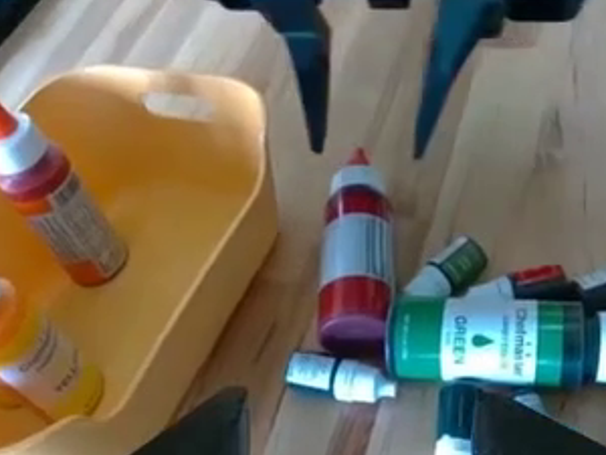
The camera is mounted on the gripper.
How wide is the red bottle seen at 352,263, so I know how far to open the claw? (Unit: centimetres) 3.4 cm
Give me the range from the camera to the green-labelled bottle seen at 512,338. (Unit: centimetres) 26.2 cm
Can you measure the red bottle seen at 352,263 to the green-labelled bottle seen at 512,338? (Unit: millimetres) 79 mm
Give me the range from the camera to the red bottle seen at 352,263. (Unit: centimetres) 29.9 cm
